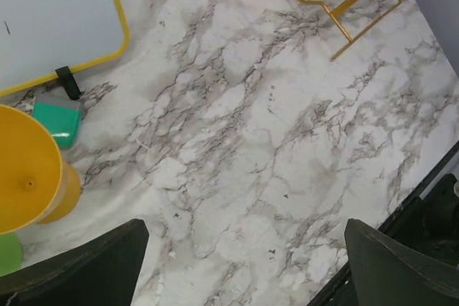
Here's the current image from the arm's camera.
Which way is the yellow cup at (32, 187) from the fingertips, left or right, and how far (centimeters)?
The side-to-side move that centers the gripper on the yellow cup at (32, 187) is 20.7 centimeters to the left.

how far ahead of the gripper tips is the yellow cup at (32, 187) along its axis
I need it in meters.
Measured along the approach axis, the fingertips are short of the yellow cup at (32, 187) by 0.117 meters.

